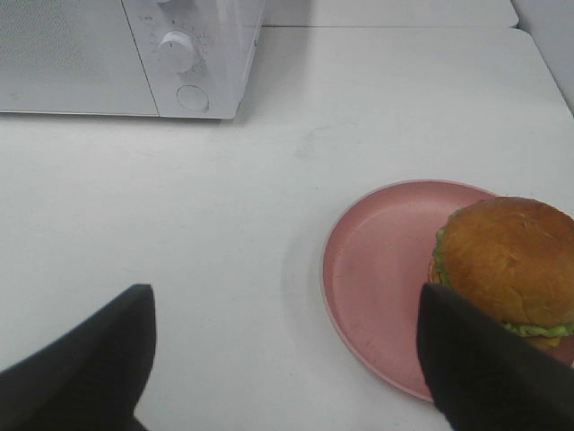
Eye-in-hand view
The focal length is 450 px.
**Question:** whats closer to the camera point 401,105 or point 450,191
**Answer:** point 450,191

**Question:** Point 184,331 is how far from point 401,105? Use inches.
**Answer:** 14.5

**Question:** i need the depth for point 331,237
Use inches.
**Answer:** 15.7

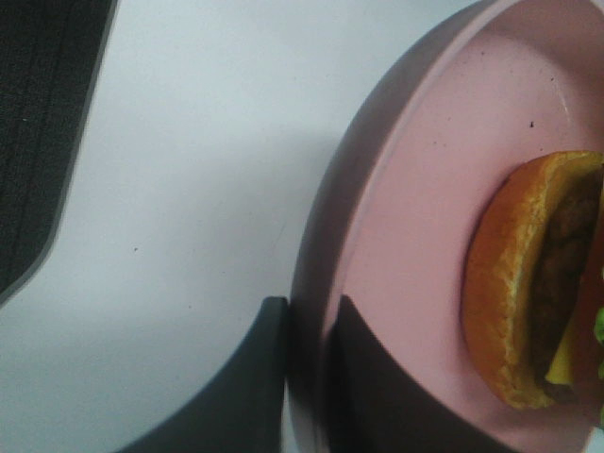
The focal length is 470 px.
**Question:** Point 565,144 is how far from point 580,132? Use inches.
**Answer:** 0.3

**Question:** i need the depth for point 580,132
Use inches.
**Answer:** 6.9

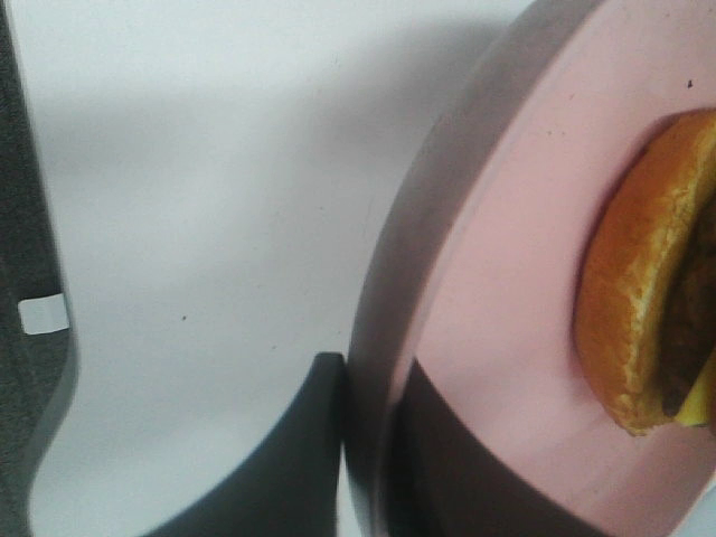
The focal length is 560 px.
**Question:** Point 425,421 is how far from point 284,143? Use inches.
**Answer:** 5.3

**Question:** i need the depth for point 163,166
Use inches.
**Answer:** 7.0

